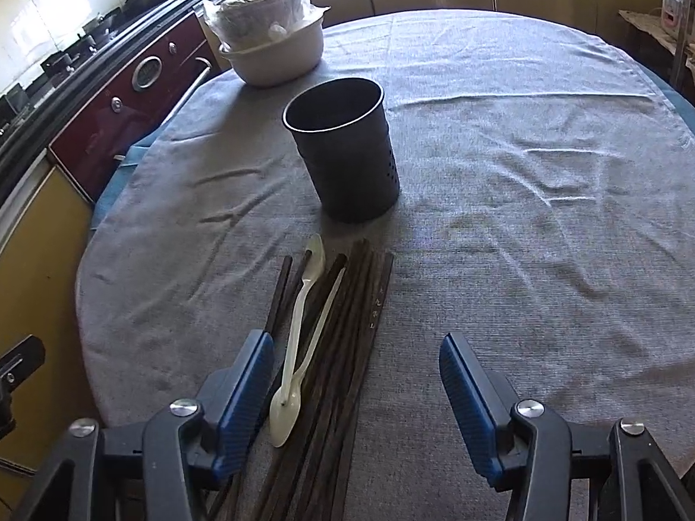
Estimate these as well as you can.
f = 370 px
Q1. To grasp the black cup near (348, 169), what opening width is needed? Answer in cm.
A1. 7.0 centimeters

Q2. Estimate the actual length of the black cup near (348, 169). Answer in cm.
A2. 12.5 centimeters

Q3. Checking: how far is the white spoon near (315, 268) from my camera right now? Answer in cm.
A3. 29.8 centimeters

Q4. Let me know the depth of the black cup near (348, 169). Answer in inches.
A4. 10.9 inches

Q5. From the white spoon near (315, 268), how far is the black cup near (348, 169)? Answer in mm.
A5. 85 millimeters

